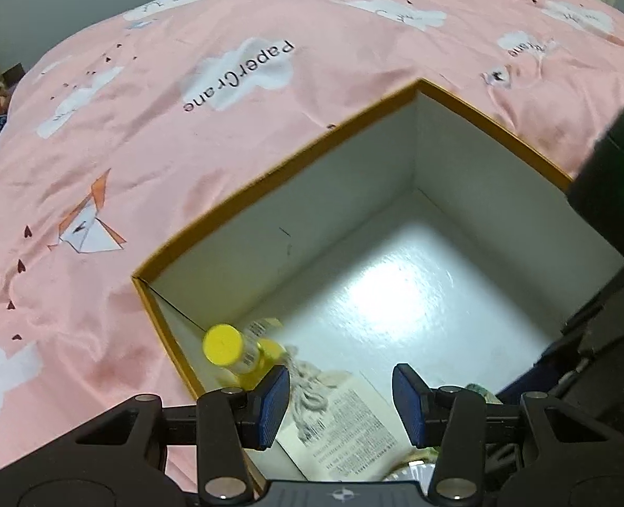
[request] Give a pixel on the yellow bottle, and its distance along the optical axis in inches.
[reply] (234, 350), 7.6 in
[request] The orange-rimmed box located at (290, 164) closer than 14 in to the lens? True or false?
[reply] true
[request] How far off is the point at (179, 127) from the point at (189, 341)?
[reply] 12.8 in
